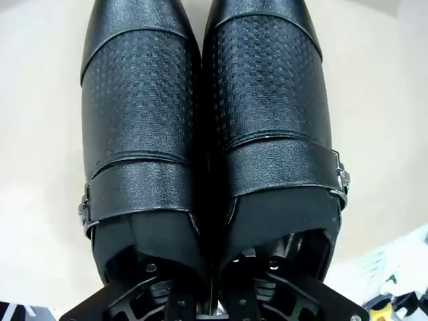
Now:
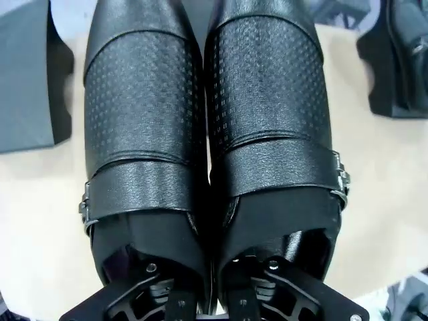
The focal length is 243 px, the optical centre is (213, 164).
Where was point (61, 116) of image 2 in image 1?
out of view
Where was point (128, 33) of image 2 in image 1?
moved
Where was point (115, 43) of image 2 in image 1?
moved
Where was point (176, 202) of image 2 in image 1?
moved
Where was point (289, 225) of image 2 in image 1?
moved
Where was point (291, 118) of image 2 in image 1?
moved
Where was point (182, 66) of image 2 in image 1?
moved
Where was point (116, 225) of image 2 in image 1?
on the gripper
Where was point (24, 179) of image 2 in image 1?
out of view
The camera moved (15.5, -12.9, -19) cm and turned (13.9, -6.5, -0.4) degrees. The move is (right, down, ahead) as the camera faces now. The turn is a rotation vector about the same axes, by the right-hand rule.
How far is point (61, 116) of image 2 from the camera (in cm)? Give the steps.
Match in image 1: out of view, so can't triangulate
Depth by eye ~ 34.0 cm
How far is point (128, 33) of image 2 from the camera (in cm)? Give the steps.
Match in image 1: it moved, so can't triangulate
Depth by eye ~ 10.7 cm
